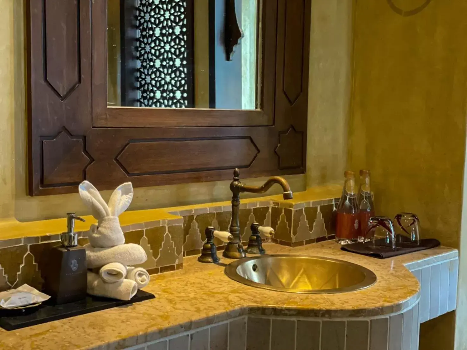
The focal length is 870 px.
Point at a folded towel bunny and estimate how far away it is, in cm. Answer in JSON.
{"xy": [106, 213], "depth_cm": 205.0}
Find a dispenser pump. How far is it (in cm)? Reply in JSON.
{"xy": [70, 232], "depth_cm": 199.9}
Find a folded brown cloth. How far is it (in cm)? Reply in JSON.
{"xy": [388, 250], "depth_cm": 255.0}
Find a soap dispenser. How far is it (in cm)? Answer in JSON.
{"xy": [67, 268], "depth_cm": 197.6}
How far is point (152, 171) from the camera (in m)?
2.390
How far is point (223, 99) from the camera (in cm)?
255.4
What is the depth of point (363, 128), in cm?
292.2
